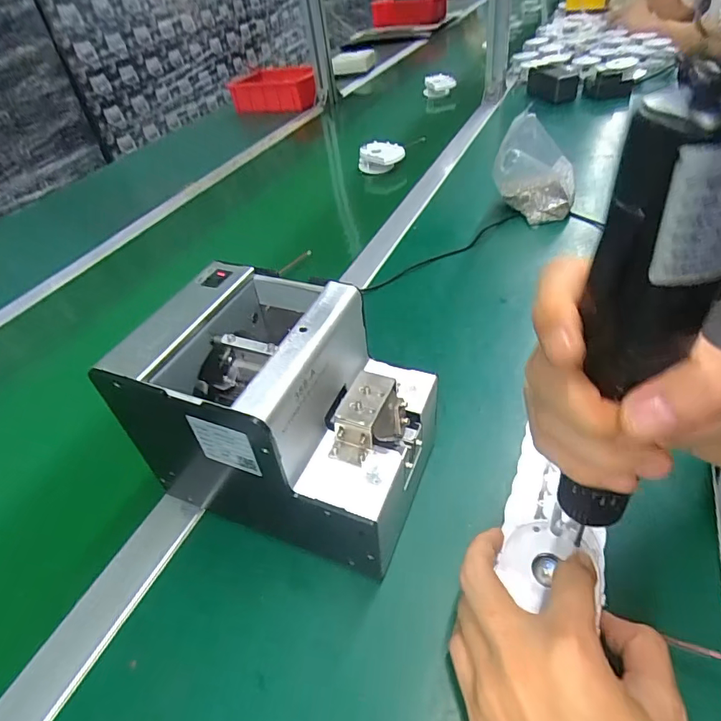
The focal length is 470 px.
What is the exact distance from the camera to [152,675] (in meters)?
0.287

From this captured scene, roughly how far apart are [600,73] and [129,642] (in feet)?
4.647

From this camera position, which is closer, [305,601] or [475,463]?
[305,601]

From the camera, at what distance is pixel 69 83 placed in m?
2.050

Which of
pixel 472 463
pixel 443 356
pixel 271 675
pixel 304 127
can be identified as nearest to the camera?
pixel 271 675

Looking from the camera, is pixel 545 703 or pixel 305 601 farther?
pixel 305 601

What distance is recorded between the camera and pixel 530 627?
0.220 meters

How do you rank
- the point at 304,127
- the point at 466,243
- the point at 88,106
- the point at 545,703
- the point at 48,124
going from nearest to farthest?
the point at 545,703, the point at 466,243, the point at 304,127, the point at 48,124, the point at 88,106

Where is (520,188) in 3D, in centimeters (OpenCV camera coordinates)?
(22.9, -24.5, 66.6)

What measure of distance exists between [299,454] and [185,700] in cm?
15.7

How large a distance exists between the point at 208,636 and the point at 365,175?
0.809 metres

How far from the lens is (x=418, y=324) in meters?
0.520

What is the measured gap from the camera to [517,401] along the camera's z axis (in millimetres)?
416

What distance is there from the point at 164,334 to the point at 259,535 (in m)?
0.159

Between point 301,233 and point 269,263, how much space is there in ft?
0.410

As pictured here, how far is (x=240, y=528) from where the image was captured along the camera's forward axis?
34.4 cm

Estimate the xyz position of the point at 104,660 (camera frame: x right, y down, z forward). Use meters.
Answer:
(-0.161, 0.189, 0.293)

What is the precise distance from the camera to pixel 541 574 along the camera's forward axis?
0.277 metres

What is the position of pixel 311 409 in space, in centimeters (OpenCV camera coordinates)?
(-3.3, 3.3, 31.9)

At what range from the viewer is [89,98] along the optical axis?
7.346 feet

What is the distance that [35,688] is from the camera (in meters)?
0.288

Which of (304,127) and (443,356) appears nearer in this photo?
(443,356)

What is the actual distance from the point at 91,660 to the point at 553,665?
10.81 inches
